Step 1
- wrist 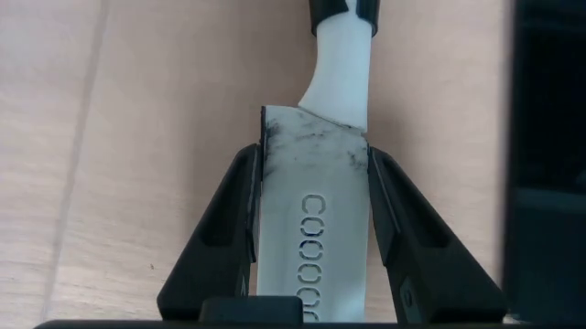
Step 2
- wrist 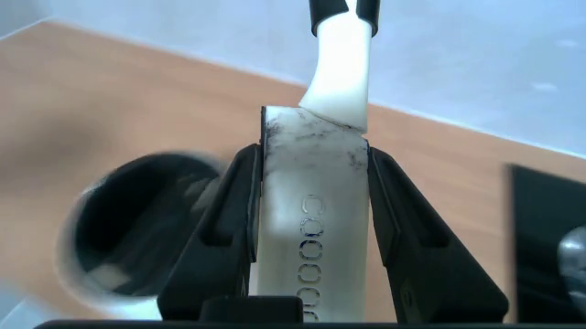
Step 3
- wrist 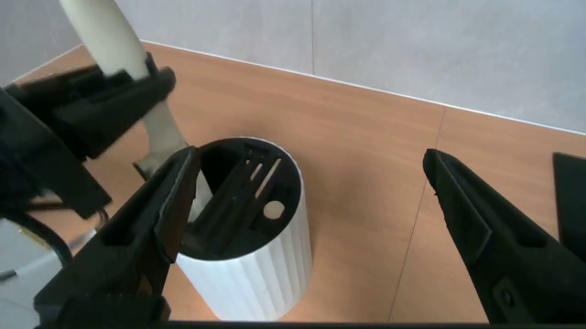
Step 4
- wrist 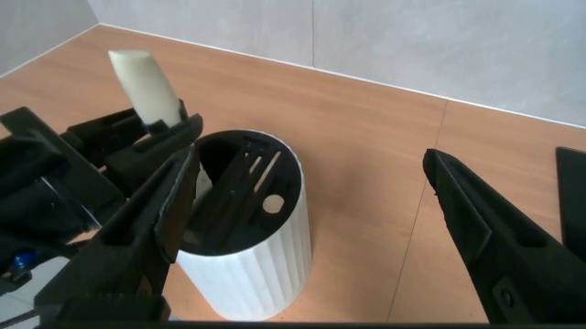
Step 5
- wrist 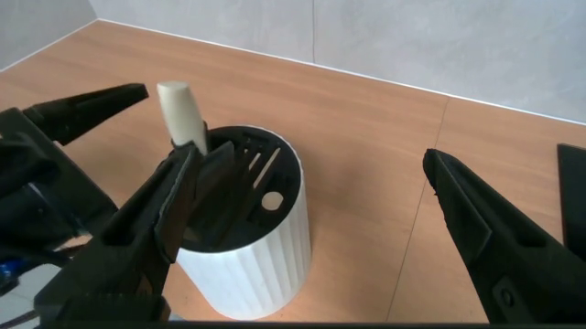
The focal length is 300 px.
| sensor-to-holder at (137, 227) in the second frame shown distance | 26.0 centimeters |
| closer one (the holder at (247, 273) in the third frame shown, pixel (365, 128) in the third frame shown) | The holder at (247, 273) in the third frame shown |
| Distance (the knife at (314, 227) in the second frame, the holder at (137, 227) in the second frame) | 20.5 centimeters |
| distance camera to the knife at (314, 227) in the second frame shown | 11.5 centimeters |
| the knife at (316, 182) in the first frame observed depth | 11.6 centimeters |
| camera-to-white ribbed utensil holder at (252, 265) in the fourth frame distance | 26.6 centimeters |
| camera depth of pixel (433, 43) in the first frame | 16.5 centimeters |
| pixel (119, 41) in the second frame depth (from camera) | 87.2 centimeters |
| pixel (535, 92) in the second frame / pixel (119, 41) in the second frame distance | 101.6 centimeters |
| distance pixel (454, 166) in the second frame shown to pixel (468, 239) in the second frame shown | 16.5 centimeters |
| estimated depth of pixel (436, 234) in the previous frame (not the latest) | 45.9 centimeters |
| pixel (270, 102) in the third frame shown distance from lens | 73.4 centimeters |
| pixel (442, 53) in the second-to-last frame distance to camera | 57.9 centimeters |
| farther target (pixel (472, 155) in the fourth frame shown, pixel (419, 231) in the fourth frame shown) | Pixel (472, 155) in the fourth frame shown |
